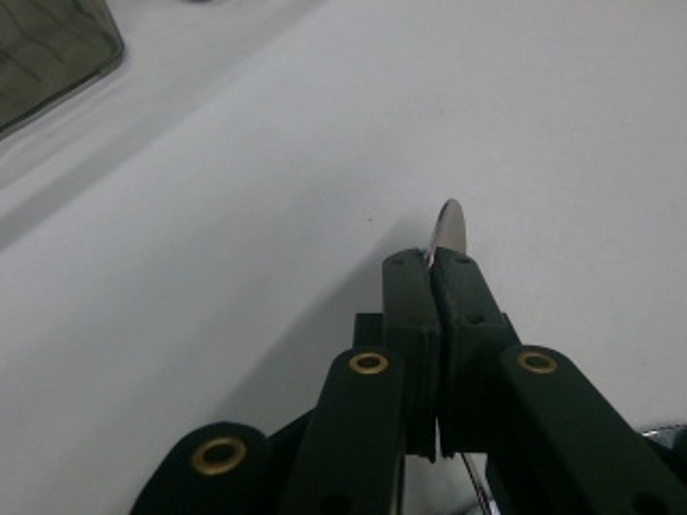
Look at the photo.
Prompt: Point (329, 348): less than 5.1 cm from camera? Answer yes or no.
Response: No

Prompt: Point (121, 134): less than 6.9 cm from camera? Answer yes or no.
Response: No

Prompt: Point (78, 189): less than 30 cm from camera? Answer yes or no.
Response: Yes

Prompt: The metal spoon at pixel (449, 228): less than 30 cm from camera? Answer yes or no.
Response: Yes

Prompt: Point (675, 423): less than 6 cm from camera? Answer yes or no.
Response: No

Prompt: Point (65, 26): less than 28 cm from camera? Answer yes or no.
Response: Yes

